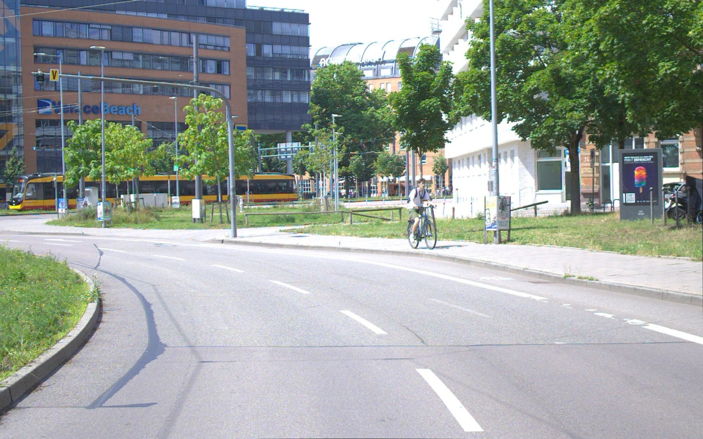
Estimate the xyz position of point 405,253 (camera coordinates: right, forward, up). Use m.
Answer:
(1.45, 32.41, -0.99)

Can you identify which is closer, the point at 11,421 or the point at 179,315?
the point at 11,421

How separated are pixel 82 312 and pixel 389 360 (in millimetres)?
5140

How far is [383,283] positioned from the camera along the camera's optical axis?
23.3 meters

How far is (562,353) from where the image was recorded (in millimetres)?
12891

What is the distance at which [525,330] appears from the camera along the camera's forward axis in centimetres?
1507

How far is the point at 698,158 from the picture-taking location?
63.4 meters

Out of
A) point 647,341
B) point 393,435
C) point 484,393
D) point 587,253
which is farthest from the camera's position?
point 587,253

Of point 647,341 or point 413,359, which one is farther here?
point 647,341

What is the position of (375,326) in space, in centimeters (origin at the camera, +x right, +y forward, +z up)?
(33, 1563, -138)

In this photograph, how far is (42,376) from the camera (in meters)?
10.1

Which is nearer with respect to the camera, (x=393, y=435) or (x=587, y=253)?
(x=393, y=435)

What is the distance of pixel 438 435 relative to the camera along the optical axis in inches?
327

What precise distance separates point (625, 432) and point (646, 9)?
23.0m

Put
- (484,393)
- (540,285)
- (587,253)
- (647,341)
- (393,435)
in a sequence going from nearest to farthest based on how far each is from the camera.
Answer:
(393,435) → (484,393) → (647,341) → (540,285) → (587,253)

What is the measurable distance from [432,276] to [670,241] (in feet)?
26.7

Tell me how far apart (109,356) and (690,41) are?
69.8ft

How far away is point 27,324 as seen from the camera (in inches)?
537

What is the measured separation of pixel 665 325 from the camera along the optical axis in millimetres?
15608

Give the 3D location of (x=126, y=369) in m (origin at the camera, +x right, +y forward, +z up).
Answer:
(-2.04, 11.49, -1.40)

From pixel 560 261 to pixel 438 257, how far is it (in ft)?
13.4

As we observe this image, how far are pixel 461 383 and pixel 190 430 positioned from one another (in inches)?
120

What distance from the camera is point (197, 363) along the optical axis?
1204cm
